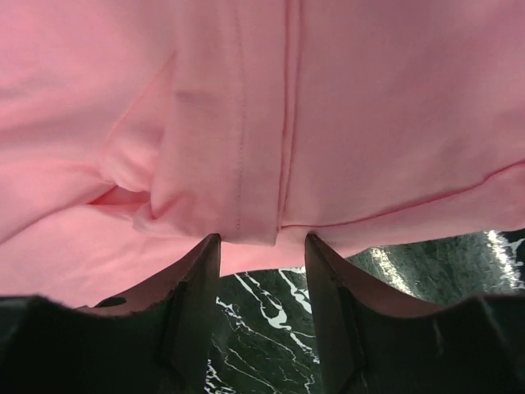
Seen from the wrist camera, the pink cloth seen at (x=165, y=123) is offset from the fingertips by 4.7cm left.
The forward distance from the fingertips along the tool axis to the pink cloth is 4.7cm.
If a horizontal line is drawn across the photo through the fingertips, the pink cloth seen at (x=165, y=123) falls above it.
